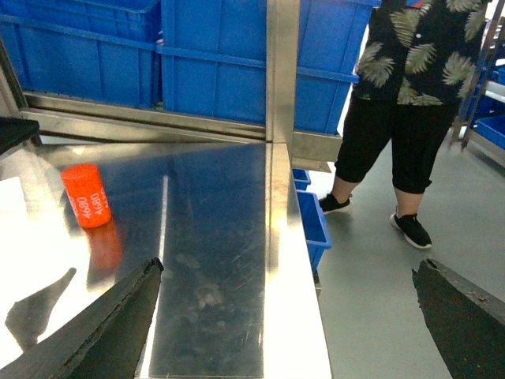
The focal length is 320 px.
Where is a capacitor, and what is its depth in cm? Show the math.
Location: (87, 196)
Endpoints: (76, 164), (97, 227)
Size in the image = √((97 - 76)² + (227 - 164)²) = 66 px
Physical size ≈ 9.5 cm
Distance = focal length × physical size / size in the image = 320 × 9.5 / 66 = 46.1 cm
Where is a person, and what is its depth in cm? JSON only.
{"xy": [402, 94], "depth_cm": 134.8}
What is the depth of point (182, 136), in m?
0.768
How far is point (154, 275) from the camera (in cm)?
10.0
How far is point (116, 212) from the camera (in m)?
0.500
